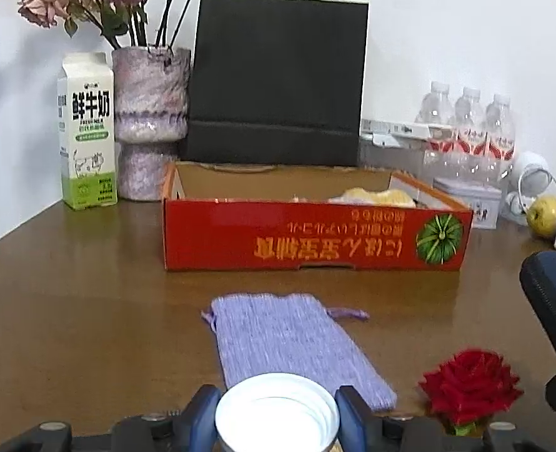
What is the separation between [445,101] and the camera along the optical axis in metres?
0.757

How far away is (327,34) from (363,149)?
0.605 ft

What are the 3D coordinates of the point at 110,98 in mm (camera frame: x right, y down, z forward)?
(-244, -192, 638)

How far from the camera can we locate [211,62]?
65.5 cm

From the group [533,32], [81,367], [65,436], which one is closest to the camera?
[65,436]

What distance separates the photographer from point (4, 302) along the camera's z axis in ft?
1.159

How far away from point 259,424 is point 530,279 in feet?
0.551

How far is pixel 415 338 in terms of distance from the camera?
0.341m

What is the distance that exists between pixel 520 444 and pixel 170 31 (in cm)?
79.0

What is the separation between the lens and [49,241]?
50.8cm

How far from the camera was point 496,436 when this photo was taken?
88 millimetres

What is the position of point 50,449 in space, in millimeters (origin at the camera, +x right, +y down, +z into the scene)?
(-46, 43, 78)

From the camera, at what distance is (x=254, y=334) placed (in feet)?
1.052

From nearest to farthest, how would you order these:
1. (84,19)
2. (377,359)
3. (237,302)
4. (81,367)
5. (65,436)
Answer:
(65,436) → (81,367) → (377,359) → (237,302) → (84,19)

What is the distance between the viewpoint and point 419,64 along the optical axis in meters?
0.763

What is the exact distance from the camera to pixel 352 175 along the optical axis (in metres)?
0.676

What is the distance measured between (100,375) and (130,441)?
0.209 m

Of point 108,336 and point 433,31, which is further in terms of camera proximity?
point 433,31

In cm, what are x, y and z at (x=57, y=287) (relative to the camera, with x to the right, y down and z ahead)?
(-20.0, 5.2, 38.7)

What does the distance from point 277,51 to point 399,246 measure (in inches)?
13.90

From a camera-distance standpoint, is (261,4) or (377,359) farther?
(261,4)

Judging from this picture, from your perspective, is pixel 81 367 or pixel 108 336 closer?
pixel 81 367

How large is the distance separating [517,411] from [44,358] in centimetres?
31.8
